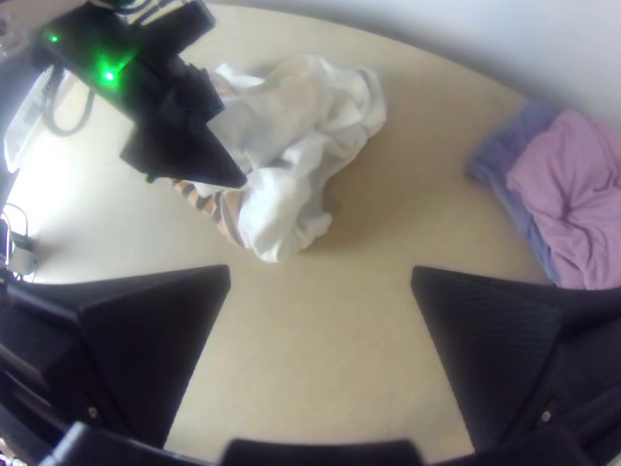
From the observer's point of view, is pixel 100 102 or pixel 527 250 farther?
pixel 100 102

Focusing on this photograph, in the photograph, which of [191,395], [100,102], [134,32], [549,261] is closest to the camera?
[134,32]

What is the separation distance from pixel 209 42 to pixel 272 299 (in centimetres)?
46.0

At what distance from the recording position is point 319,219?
1.052 feet

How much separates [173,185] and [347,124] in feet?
0.807

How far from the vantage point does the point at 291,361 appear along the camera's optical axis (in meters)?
0.303

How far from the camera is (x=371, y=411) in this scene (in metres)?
0.277

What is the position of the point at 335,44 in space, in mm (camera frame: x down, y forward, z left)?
(-293, 395, -38)

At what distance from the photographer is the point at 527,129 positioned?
0.264 metres

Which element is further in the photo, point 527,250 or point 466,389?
point 527,250

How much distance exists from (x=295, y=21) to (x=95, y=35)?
15.63 inches

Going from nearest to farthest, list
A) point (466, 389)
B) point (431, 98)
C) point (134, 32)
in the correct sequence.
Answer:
point (466, 389), point (134, 32), point (431, 98)

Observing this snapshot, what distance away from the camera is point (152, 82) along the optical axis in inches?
6.55

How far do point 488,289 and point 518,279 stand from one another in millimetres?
299

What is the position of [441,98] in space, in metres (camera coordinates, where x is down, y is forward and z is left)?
(-0.180, 0.347, -0.179)

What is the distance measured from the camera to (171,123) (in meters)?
0.169

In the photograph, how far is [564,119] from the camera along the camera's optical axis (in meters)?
0.223

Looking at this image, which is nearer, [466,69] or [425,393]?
[425,393]

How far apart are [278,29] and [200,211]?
338 mm

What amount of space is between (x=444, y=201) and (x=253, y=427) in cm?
34.7

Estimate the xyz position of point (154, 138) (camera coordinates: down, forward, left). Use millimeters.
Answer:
(-58, 166, 102)

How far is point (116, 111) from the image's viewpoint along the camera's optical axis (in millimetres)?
440

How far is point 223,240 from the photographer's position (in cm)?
34.5
